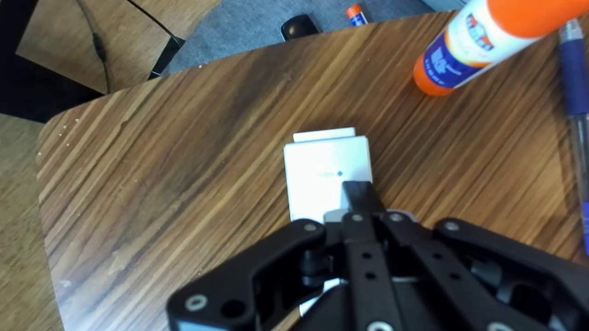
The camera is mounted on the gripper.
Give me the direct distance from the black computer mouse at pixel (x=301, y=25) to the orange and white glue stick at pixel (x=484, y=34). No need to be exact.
57 centimetres
